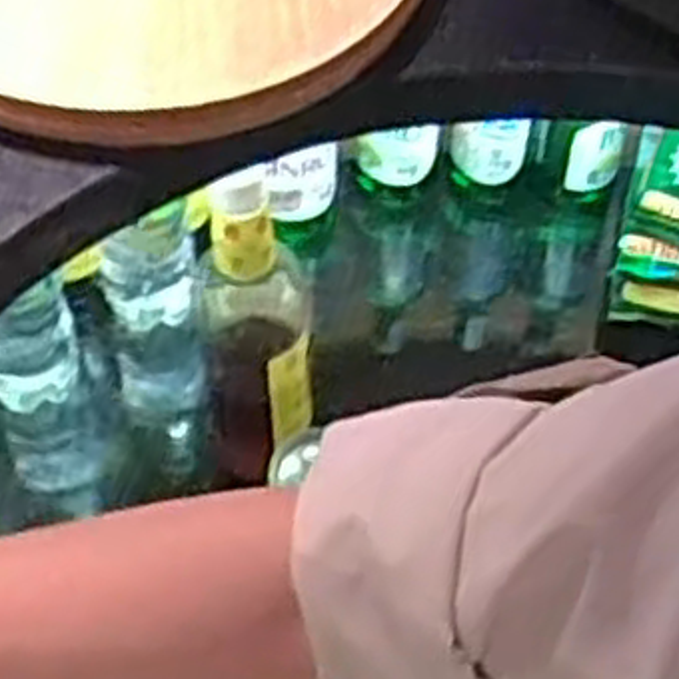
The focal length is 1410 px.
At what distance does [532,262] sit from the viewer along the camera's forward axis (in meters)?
1.05

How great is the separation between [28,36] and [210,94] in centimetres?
8.3

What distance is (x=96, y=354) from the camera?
95.5 cm

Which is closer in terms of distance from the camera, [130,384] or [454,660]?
[454,660]

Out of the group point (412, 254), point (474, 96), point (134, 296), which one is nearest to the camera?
point (474, 96)

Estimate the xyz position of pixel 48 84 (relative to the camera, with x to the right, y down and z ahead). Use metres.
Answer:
(-0.126, -0.111, 0.612)

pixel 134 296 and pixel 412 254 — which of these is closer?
pixel 134 296

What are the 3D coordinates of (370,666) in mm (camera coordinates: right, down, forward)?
(10, 97, 432)

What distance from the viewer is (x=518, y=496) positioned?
39.6cm

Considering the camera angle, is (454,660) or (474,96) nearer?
(454,660)

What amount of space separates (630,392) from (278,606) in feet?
0.44

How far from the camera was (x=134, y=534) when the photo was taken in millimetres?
465

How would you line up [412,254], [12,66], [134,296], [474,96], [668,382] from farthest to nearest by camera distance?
[412,254] → [134,296] → [474,96] → [12,66] → [668,382]

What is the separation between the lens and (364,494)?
1.415 ft

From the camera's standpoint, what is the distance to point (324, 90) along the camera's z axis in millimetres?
645

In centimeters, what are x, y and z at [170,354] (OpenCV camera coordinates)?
(-11.4, 1.0, 97.0)

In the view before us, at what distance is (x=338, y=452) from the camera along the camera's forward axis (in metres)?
0.45

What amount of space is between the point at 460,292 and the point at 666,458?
71.0 cm

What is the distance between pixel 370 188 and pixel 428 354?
0.23m

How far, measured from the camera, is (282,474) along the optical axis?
76.2 cm

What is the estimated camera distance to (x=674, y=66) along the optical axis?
65.3cm

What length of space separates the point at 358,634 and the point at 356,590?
0.050ft

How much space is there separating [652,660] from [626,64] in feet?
1.21
